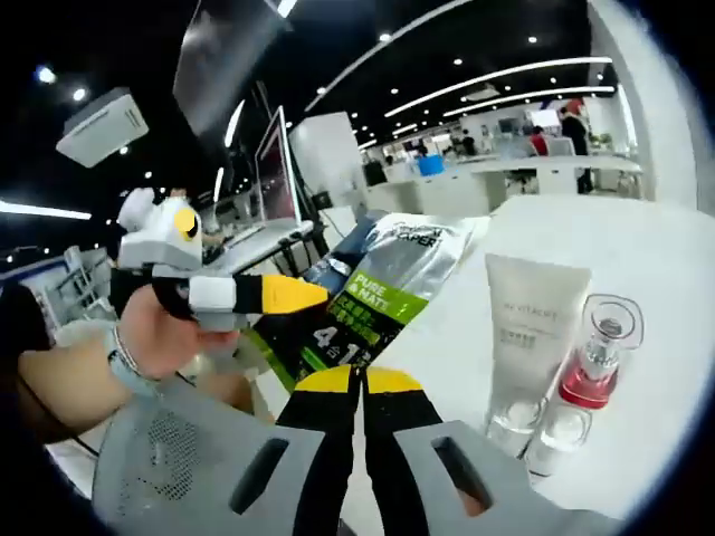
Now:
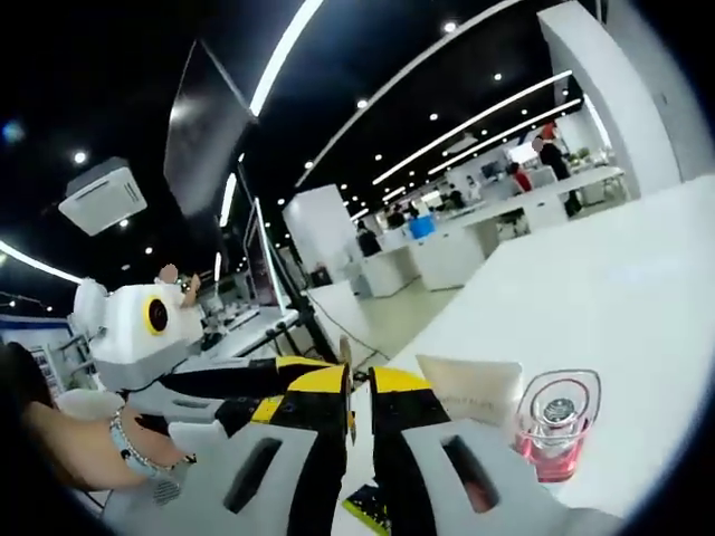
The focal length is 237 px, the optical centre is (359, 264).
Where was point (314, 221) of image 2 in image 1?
[321, 146]
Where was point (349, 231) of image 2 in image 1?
[355, 159]
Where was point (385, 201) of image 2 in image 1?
[395, 135]
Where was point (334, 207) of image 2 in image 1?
[343, 134]
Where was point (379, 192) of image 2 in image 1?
[390, 125]
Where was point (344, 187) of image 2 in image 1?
[355, 115]
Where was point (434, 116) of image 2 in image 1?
[458, 61]
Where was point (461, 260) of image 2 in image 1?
[466, 204]
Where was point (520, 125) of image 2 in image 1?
[545, 91]
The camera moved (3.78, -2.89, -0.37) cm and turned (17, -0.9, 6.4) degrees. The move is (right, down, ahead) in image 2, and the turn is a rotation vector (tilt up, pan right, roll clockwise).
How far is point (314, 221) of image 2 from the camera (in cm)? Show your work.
Match in image 1: (321, 146)
Lens distortion: too large to triangulate
Estimated depth ≈ 442.4 cm
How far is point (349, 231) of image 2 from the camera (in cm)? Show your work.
Match in image 1: (355, 159)
Lens distortion: too large to triangulate
Estimated depth ≈ 468.4 cm
